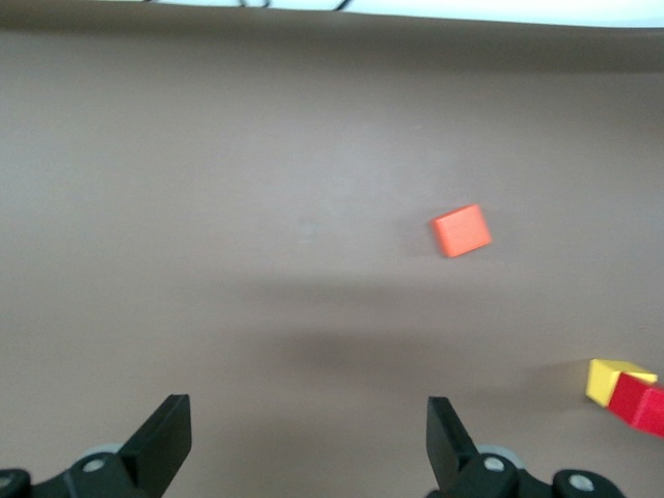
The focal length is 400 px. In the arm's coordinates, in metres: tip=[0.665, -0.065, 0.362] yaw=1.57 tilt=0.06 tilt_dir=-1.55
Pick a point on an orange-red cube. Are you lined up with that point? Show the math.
Orange-red cube: pixel (462, 230)
Where the gripper would land: (343, 275)
Error right in the picture ≈ 0.144 m
Error up in the picture ≈ 0.058 m
Picture right, in the arm's axes = (cos(yaw), sin(yaw)) = (cos(1.57), sin(1.57)) = (0.001, 1.000)
Picture up, in the arm's axes = (-sin(yaw), cos(yaw)) = (-1.000, 0.001)
Move = error right × picture right + error up × picture up = 0.144 × (0.001, 1.000) + 0.058 × (-1.000, 0.001) = (-0.058, 0.144) m
Target = tip + move = (0.665, -0.065) + (-0.058, 0.144) = (0.607, 0.079) m
Distance to move = √((-0.058)² + 0.144²) = 0.155 m
Lined up (within 0.02 m)? 0.155 ≥ 0.02, so no
